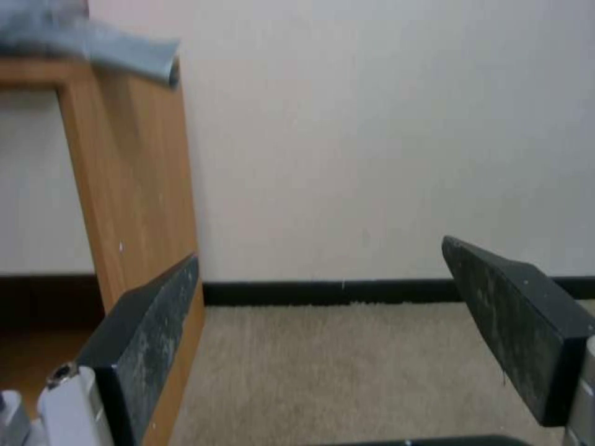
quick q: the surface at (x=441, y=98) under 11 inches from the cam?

no

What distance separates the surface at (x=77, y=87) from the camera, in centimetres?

approx. 29.0 centimetres

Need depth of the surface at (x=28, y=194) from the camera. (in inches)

approx. 12.3 inches

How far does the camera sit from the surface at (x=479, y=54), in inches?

approx. 24.7 inches

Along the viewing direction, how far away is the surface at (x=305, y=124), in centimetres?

approx. 66.1 centimetres

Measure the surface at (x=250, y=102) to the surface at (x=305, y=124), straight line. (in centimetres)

approx. 12.1 centimetres

